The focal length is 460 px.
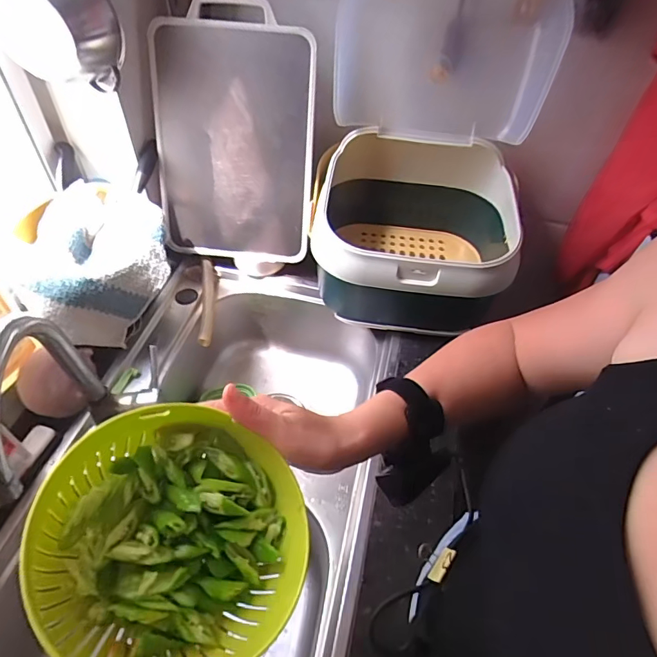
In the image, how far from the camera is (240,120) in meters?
0.71

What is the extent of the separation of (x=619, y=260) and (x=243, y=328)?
648 mm

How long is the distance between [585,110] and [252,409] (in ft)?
2.40

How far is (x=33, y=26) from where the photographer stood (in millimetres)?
549

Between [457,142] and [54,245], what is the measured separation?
25.01 inches

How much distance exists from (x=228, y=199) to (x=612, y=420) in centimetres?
63.6

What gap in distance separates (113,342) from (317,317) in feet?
1.16

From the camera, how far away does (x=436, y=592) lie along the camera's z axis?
38.7 centimetres

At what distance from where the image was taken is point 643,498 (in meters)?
0.20

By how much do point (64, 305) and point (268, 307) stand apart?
0.35 metres

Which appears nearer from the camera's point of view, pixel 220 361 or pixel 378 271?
pixel 378 271

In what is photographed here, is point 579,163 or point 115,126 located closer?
point 115,126

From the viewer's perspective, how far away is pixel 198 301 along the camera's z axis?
79.1 cm

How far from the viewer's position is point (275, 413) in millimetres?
325

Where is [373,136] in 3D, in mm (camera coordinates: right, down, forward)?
(71, -303, 719)

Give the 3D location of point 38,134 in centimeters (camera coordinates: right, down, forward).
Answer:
(-43.5, -29.2, 68.4)

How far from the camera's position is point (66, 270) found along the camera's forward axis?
67.9 cm

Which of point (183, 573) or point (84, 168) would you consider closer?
point (183, 573)

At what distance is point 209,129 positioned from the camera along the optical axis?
28.26 inches

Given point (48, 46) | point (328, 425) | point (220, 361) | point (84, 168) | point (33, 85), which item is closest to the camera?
point (328, 425)

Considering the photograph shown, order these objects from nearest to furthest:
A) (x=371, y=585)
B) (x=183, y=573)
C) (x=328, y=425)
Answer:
1. (x=183, y=573)
2. (x=328, y=425)
3. (x=371, y=585)

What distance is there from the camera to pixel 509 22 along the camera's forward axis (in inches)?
25.21

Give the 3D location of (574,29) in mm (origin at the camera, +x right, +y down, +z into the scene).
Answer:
(308, -373, 569)
